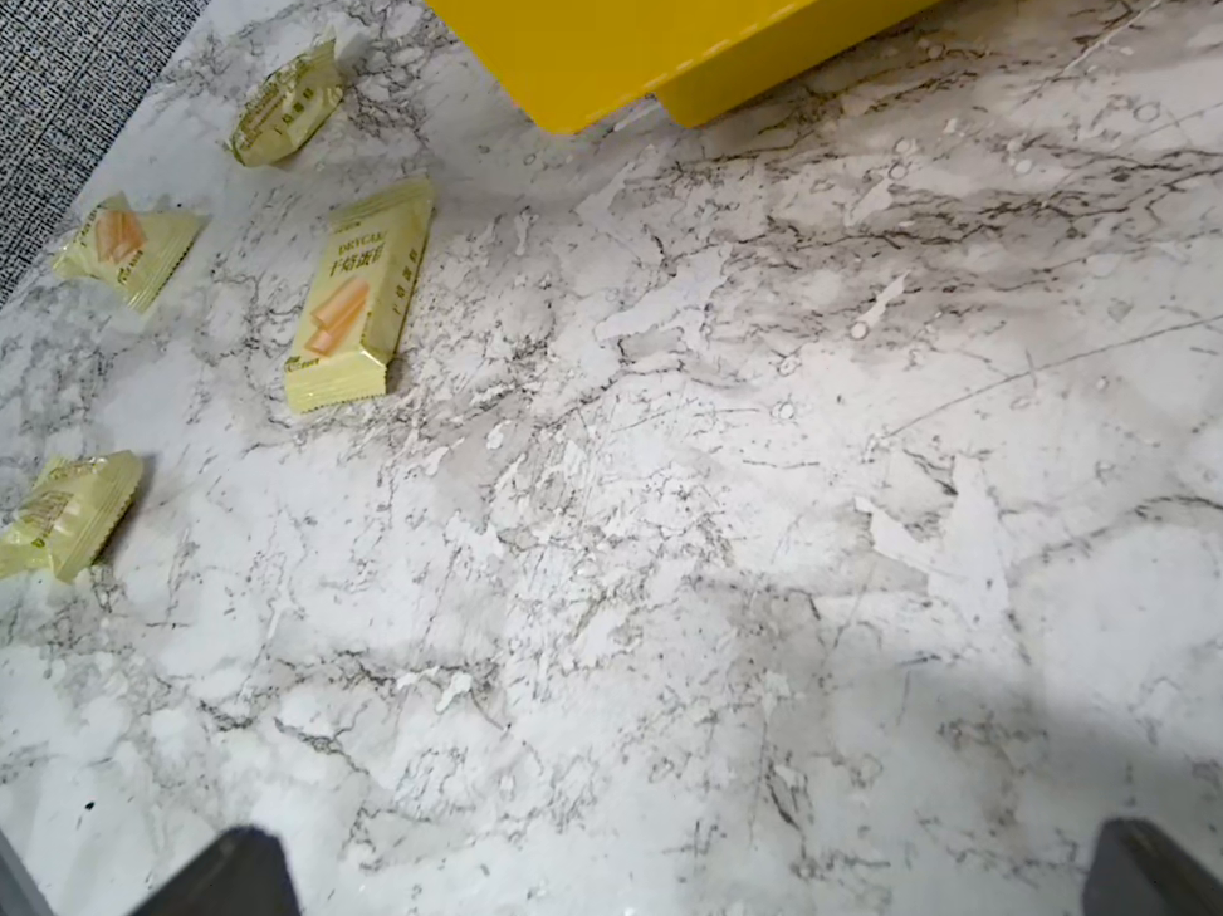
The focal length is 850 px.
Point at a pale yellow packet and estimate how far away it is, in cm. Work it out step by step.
Position in the image: (352, 321)
Edge pixels: (327, 403), (389, 187)
Span in the image = √((389 − 327)² + (403 − 187)²) = 225 px
Real span ≈ 9.0 cm
Depth = focal length × real span / span in the image = 850 × 9.0 / 225 = 34.0 cm
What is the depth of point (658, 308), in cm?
26.4
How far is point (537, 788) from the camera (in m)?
0.208
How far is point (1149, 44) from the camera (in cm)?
21.5
